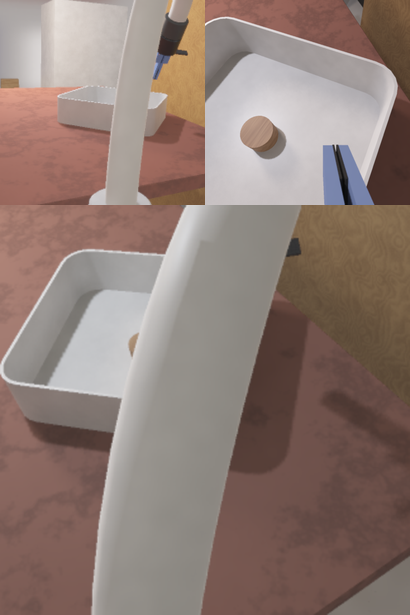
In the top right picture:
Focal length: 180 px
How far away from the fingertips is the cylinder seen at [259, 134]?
approx. 161 millimetres
